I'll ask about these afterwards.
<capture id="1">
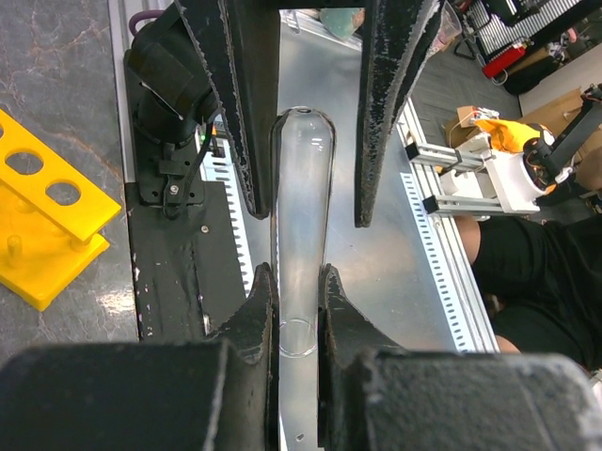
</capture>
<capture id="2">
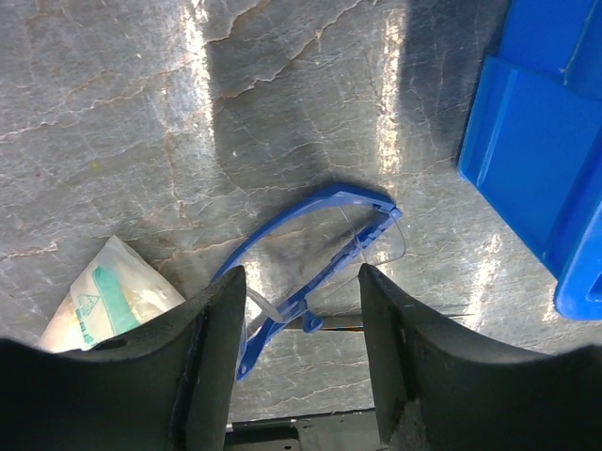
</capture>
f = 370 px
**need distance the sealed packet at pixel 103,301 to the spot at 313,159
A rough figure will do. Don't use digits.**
eleven centimetres

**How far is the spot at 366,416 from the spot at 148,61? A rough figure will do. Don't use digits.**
twenty-nine centimetres

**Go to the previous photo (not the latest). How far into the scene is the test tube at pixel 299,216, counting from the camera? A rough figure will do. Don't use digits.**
eleven centimetres

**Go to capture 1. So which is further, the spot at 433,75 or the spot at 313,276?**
the spot at 433,75

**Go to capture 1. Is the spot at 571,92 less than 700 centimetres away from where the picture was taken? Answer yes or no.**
yes

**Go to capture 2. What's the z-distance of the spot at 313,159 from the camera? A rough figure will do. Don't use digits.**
seventeen centimetres

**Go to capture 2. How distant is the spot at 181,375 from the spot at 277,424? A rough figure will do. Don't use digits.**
twenty-seven centimetres

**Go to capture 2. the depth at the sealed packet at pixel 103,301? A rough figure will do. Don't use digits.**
sixteen centimetres

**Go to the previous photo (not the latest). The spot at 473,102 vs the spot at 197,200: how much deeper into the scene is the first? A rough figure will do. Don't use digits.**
two hundred seventy-six centimetres

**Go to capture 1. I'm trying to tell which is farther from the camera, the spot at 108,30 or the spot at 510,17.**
the spot at 510,17

